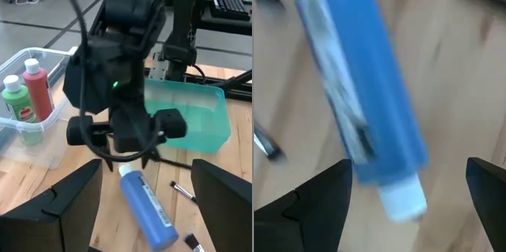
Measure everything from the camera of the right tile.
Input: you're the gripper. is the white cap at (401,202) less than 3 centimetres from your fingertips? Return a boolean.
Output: false
